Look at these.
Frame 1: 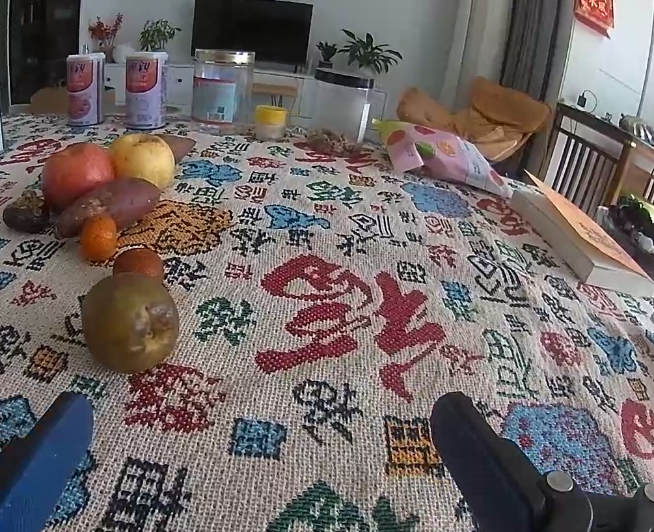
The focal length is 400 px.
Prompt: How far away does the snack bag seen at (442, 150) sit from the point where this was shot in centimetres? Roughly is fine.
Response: 53 centimetres.

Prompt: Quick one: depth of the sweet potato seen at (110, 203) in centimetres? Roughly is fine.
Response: 26 centimetres.

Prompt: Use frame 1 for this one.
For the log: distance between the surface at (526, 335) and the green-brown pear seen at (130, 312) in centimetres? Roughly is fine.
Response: 26 centimetres.

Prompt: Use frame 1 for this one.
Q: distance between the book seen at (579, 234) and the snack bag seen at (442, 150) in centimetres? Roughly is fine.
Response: 22 centimetres.

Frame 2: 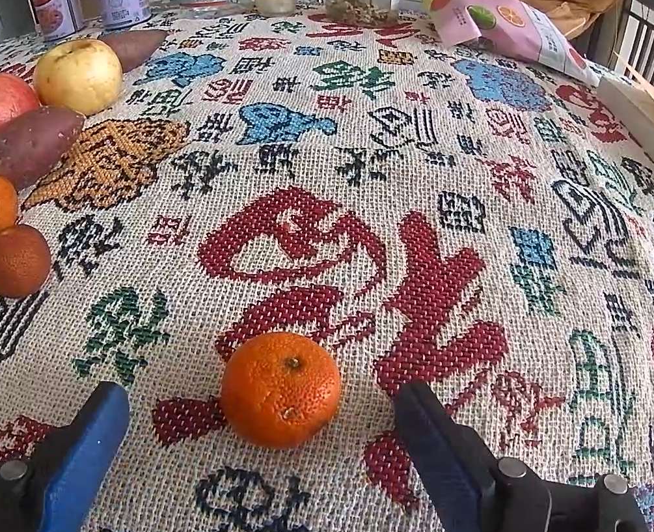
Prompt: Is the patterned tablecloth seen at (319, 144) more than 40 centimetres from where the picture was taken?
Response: No.

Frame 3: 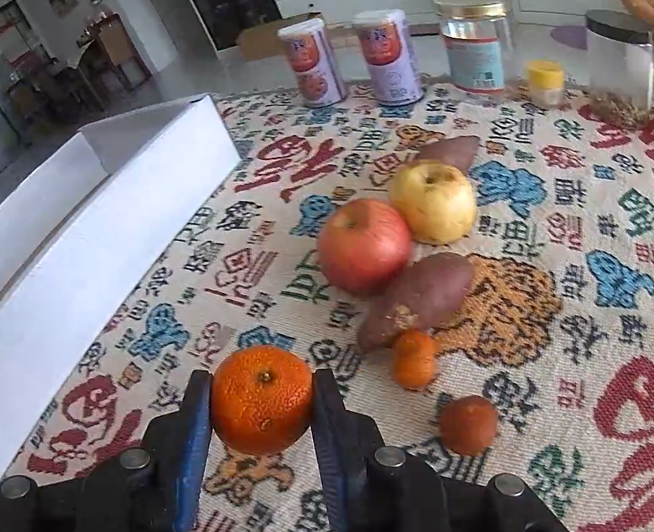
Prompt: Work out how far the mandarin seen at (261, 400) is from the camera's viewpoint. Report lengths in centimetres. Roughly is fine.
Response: 10 centimetres.

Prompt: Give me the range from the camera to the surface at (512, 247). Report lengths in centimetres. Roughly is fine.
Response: 28 centimetres.

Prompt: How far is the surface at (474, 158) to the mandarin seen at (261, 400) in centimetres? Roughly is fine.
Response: 34 centimetres.

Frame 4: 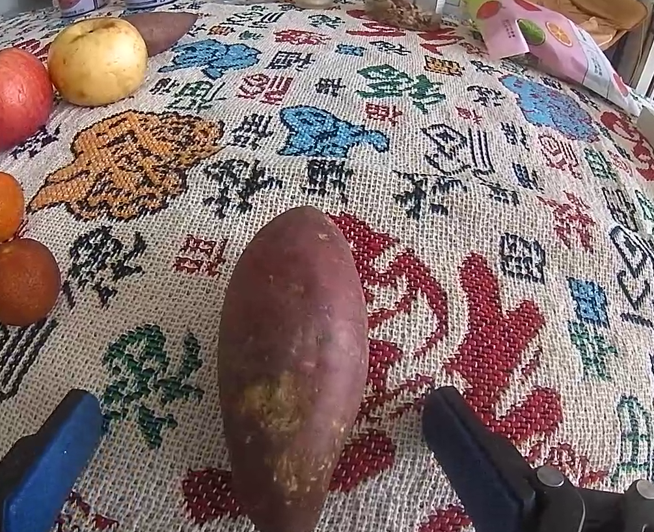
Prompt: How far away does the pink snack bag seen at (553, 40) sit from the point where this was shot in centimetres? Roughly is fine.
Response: 29 centimetres.

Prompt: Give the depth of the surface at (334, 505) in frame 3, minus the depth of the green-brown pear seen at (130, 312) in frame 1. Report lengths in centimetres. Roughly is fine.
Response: -8 centimetres.

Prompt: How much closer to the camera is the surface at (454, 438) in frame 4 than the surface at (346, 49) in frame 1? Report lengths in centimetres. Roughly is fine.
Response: 250 centimetres.

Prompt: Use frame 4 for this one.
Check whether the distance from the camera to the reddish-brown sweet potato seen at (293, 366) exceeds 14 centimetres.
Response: No.

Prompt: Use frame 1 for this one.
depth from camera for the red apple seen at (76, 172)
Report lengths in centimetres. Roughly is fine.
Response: 27 centimetres.

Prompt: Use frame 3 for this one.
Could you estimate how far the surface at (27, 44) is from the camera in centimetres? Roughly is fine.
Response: 371 centimetres.

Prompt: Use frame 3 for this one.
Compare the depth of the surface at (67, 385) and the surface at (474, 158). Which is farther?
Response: The surface at (474, 158).

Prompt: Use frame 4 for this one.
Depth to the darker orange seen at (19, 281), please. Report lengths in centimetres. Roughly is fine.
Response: 10 centimetres.

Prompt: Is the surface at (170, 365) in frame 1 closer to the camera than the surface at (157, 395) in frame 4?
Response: No.

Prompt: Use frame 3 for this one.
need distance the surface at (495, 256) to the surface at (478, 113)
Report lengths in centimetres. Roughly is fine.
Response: 23 centimetres.

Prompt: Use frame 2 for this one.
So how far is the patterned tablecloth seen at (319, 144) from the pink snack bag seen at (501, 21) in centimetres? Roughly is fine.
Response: 29 centimetres.

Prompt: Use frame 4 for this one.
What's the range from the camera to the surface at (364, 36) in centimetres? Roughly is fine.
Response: 31 centimetres.

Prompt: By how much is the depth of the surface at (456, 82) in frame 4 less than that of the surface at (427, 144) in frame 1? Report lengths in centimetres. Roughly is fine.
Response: 25 centimetres.

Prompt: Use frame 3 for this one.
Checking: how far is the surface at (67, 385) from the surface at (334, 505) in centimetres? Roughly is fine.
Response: 34 centimetres.

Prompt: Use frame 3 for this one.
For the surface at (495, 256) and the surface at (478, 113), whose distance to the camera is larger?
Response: The surface at (478, 113).

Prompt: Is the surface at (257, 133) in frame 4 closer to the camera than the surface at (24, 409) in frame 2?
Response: No.

